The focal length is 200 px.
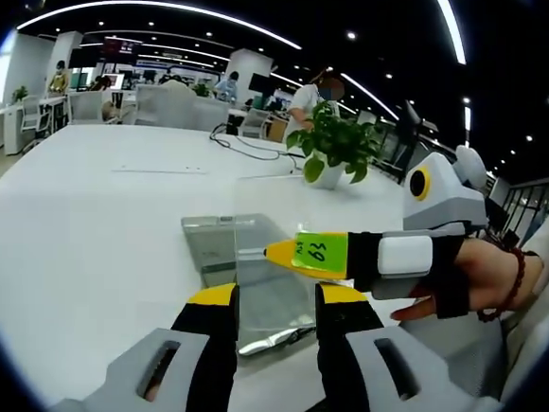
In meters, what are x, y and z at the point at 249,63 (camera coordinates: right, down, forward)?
(-0.680, -3.785, 4.329)

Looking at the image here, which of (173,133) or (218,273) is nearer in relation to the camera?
(218,273)

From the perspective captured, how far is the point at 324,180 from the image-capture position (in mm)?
722

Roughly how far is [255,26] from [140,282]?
188.15 inches

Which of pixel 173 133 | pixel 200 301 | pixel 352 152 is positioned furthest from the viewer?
pixel 173 133

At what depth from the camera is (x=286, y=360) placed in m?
0.179

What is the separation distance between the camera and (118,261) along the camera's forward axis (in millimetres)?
210

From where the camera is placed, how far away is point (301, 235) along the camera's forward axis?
0.116 metres

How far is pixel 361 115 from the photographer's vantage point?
4747 mm

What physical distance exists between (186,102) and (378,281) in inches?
47.39

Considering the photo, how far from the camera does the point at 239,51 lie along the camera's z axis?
4205 millimetres

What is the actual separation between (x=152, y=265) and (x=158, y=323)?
91 millimetres

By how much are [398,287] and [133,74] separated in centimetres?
657.5

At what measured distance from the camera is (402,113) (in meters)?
1.753

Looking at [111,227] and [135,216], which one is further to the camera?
[135,216]

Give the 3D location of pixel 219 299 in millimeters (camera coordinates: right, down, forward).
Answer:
(-28, 47, 89)

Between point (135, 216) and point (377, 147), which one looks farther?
point (377, 147)

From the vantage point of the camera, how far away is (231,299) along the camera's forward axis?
0.297ft

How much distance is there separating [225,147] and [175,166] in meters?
0.365

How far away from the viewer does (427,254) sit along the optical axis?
83 millimetres

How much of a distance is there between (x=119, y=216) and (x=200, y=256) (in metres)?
0.190

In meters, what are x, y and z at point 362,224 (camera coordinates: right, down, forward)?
(0.268, 0.060, 0.569)

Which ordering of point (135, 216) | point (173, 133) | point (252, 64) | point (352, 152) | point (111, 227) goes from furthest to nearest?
1. point (252, 64)
2. point (173, 133)
3. point (352, 152)
4. point (135, 216)
5. point (111, 227)
